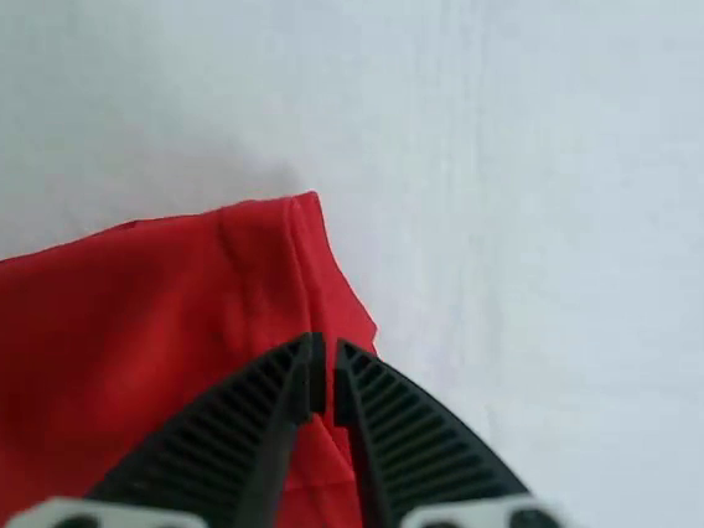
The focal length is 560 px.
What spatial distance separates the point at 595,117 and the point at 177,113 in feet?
0.41

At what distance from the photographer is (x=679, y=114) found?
16.8 centimetres

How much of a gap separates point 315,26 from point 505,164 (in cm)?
7.0

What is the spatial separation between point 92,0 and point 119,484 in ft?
0.47

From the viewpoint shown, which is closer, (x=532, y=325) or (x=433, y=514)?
(x=433, y=514)

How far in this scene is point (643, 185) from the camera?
172 millimetres

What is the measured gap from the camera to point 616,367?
0.18 m

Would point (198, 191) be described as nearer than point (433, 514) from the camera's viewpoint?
No

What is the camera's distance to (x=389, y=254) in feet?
0.58

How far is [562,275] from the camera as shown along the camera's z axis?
0.18m

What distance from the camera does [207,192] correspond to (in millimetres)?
174

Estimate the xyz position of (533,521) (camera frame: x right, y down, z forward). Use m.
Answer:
(0.025, 0.035, 0.075)

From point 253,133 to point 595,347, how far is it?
0.422 ft

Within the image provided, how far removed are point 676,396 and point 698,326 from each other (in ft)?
0.08

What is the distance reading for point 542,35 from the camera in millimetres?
165

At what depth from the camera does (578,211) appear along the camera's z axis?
0.17m

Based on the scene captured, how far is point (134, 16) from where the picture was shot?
0.17 m

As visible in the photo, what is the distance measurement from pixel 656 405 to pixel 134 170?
0.18 m

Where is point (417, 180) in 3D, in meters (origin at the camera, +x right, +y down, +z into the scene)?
(0.020, -0.026, 0.173)

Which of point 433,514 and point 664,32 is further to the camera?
point 664,32

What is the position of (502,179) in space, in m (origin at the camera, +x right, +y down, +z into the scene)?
(0.046, -0.026, 0.172)
